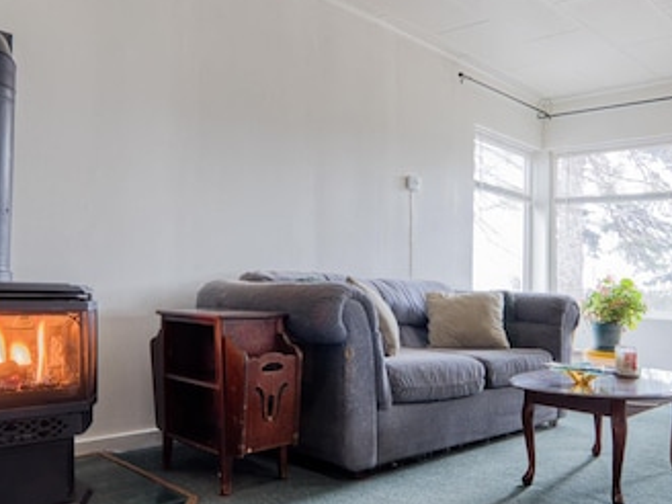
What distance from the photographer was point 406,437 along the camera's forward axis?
9.32ft

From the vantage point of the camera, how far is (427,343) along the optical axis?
3.93 meters

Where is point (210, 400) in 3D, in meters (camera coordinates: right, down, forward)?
(-0.51, 0.60, 2.72)

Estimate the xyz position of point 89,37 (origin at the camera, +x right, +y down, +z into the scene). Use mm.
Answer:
(-1080, -945, 2957)

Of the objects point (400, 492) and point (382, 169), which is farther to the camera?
point (382, 169)

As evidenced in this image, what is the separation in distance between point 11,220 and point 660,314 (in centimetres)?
453

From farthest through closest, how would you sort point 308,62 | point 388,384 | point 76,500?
point 308,62, point 388,384, point 76,500

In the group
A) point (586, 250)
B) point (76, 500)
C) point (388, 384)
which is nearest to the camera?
point (76, 500)

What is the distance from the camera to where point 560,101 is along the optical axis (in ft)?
18.5

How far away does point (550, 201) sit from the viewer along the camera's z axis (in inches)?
224

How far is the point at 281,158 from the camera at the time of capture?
3.68 m

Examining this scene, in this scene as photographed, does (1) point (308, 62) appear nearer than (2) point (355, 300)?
No

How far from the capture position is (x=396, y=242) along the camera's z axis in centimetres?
438

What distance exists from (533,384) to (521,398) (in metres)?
0.79

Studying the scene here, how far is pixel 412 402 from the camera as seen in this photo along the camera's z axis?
2.86 metres

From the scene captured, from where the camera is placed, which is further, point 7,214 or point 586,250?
point 586,250

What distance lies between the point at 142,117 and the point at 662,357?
412 centimetres

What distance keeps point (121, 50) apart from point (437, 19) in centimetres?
205

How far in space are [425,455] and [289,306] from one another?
1.01 metres

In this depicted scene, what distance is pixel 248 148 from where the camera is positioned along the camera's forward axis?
352 cm

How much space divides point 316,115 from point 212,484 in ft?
7.08

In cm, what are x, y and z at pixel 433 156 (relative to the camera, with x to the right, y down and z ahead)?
(70, -68, 465)

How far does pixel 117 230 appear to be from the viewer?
3.02 m
